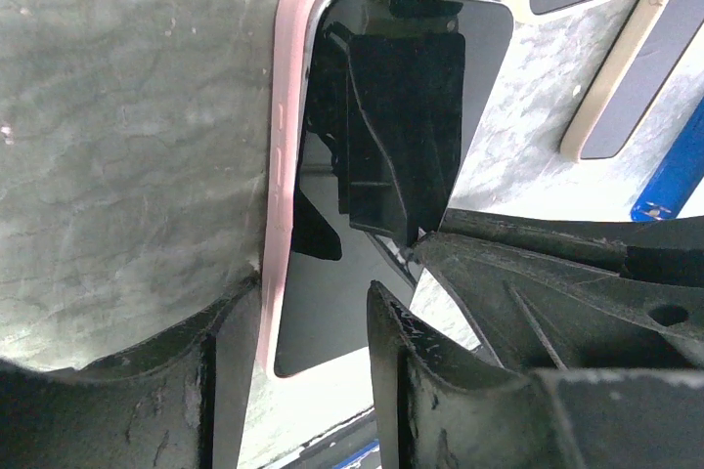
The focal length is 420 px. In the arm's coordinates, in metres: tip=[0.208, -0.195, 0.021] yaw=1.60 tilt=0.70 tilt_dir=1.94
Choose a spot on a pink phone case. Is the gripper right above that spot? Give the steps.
Pink phone case: at (287, 103)
Going straight down, the gripper lands at: (312, 284)
Offset right in the image ≈ -0.003 m
Offset up in the image ≈ 0.066 m
Image right, in the arm's axes = (cos(yaw), sin(yaw)) = (cos(1.60), sin(1.60)) = (-0.029, 1.000)
Image up, in the arm's axes = (-sin(yaw), cos(yaw)) = (-1.000, -0.029)
Move = offset right * image right + offset up * image up = -0.003 * (-0.029, 1.000) + 0.066 * (-1.000, -0.029) = (-0.066, -0.005) m
Goal = tip + move = (0.208, -0.195) + (-0.066, -0.005) = (0.142, -0.200) m
Distance to move = sqrt((-0.066)^2 + (-0.005)^2) = 0.066 m
Lined up (within 0.02 m)? 0.066 >= 0.02, so no
